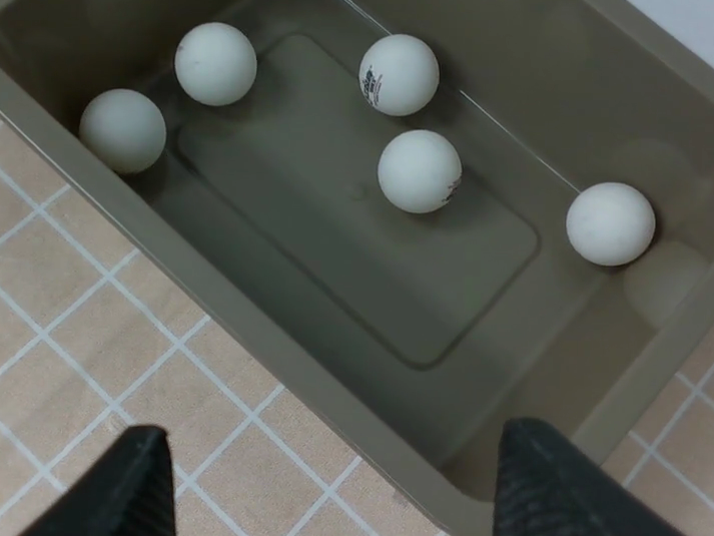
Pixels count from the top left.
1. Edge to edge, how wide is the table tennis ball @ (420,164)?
3.9 centimetres
